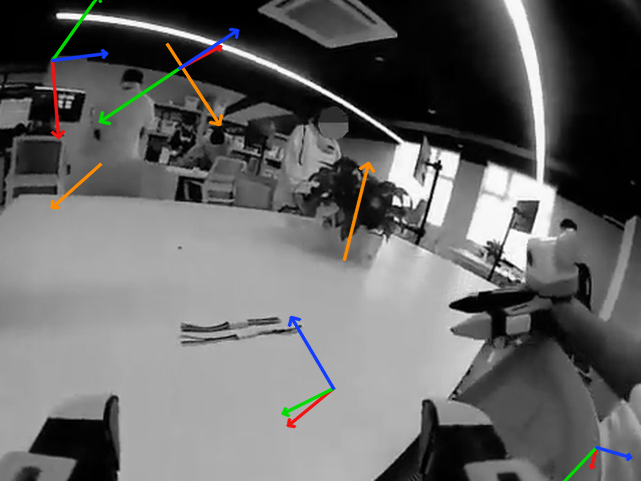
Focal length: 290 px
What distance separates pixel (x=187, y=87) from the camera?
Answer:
I'd say 5.06 m.
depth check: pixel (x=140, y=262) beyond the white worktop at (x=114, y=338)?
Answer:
yes
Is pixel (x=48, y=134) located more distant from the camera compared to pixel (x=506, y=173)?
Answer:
no
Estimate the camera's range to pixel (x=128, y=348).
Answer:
0.25 m, roughly.
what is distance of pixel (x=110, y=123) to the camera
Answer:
Roughly 1.89 m from the viewpoint.
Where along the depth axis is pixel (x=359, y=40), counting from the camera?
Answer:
2.60 m.
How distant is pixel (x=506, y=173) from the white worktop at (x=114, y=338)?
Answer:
Estimated: 5.75 m.
